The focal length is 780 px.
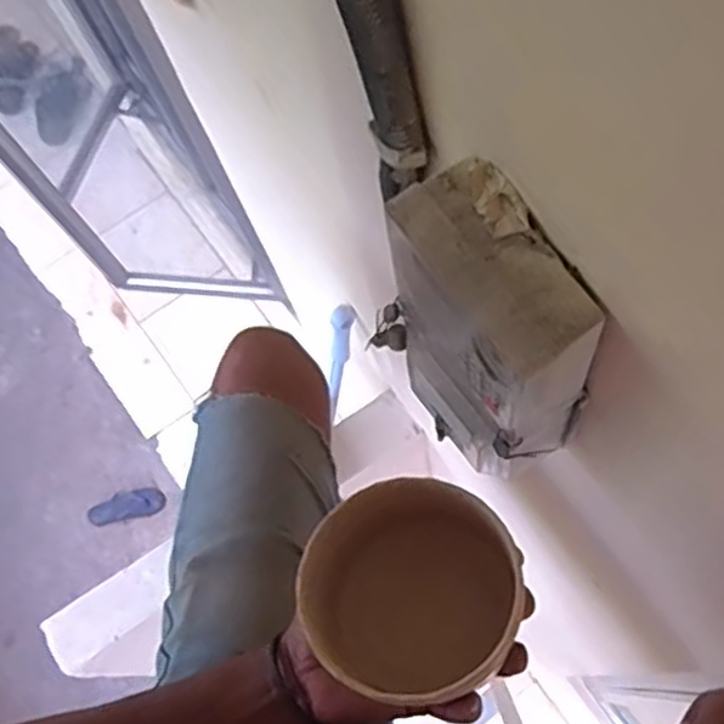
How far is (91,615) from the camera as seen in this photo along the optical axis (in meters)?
1.14

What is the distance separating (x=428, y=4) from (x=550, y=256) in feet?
0.51

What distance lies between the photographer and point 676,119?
0.54m

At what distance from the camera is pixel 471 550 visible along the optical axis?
1.445ft

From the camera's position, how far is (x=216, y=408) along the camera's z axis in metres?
0.67

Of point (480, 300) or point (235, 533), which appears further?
point (235, 533)

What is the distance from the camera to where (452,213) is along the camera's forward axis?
405 mm

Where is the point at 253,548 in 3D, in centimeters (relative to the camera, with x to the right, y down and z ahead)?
(-7.6, 13.8, 57.0)

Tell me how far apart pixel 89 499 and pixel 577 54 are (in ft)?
8.26

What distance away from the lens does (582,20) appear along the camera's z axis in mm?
495

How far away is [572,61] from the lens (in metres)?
0.51

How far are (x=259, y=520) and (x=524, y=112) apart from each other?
33.5 cm

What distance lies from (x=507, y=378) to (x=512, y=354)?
19 millimetres

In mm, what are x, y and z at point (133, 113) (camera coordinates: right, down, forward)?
(-559, -610, 2260)

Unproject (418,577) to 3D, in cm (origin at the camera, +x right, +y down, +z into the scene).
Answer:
(3.4, 12.8, 44.4)

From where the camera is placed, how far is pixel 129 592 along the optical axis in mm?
1154

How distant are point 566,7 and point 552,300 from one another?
0.696ft

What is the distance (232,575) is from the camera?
0.56m

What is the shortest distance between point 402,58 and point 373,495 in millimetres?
218
